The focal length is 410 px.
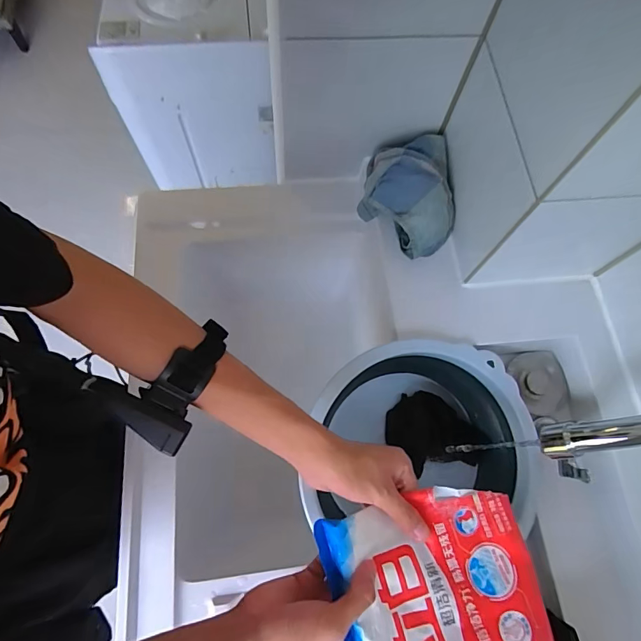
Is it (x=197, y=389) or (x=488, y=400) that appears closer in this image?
(x=197, y=389)

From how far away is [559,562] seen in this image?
1.624 ft

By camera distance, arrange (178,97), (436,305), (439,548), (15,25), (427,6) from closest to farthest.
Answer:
1. (439,548)
2. (427,6)
3. (436,305)
4. (178,97)
5. (15,25)

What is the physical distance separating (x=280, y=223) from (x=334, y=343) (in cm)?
30.5

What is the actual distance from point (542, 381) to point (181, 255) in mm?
571

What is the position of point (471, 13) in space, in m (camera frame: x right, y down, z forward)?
(0.157, -0.320, 0.427)

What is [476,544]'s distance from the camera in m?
0.379

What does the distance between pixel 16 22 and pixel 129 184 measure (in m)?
0.727

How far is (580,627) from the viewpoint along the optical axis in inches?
18.54

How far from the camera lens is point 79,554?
1.503 ft

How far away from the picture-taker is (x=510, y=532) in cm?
38.2

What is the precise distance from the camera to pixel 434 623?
0.350 meters

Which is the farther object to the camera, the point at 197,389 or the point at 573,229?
the point at 573,229

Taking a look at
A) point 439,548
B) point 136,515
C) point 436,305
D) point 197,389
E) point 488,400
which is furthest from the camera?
point 436,305

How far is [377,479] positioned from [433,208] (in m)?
0.333

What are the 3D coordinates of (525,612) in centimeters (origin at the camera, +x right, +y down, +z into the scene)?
(17.8, 25.3, 35.6)

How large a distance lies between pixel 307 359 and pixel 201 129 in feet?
1.846

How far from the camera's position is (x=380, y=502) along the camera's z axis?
0.371 meters

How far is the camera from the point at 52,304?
29.6 centimetres

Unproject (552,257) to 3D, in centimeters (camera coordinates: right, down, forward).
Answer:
(29.0, -7.9, 51.3)

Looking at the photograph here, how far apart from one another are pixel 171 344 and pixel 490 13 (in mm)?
465

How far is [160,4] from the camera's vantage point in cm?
86.4
